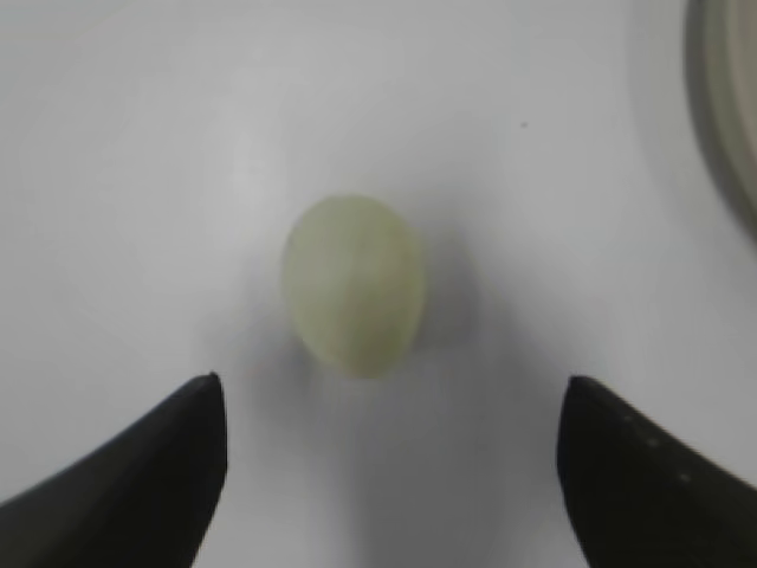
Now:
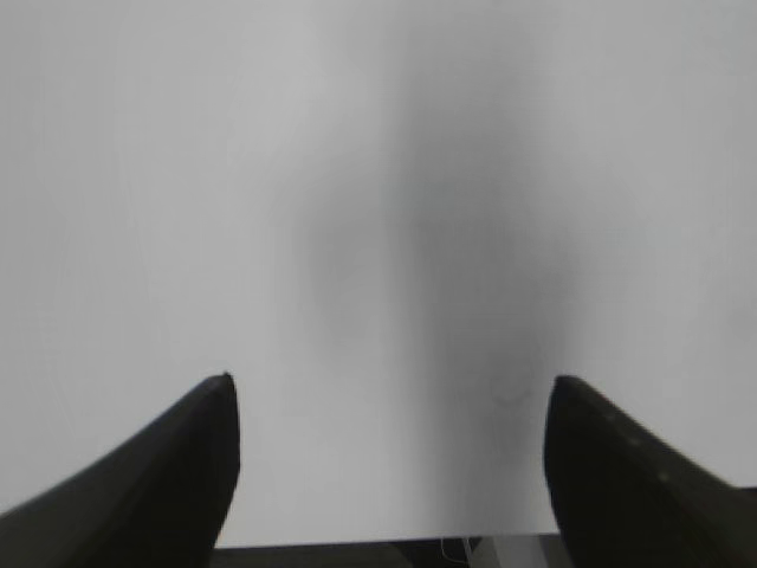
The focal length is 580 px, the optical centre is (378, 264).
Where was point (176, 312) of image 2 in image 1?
out of view
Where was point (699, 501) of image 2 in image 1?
on the gripper
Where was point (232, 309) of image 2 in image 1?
out of view
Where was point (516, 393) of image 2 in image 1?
out of view
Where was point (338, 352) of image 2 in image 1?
out of view
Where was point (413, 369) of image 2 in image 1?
out of view
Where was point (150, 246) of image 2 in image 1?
out of view
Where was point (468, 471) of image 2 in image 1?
out of view
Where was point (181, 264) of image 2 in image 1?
out of view
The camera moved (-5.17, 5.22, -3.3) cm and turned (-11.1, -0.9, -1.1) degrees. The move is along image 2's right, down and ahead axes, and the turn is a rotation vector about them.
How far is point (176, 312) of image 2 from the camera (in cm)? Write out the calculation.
In image 1: out of view, so can't triangulate
Depth by eye ≈ 25.8 cm
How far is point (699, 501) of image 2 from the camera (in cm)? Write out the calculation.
In image 1: it moves with the camera, so can't triangulate
Depth by eye ≈ 7.5 cm
